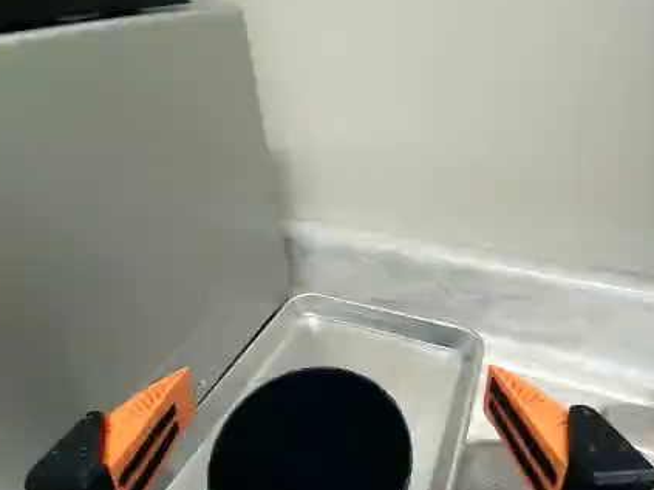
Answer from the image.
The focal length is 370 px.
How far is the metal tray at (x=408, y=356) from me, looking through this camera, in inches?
Close to 15.9 inches.

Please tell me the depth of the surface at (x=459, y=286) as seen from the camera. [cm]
40.6 centimeters or so.

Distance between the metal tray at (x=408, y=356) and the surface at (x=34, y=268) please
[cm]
~34.0 centimeters

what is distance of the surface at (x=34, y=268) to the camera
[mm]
Roughly 202 millimeters.

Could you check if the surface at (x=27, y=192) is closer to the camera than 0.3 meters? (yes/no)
Yes

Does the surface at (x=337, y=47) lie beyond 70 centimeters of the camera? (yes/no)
No

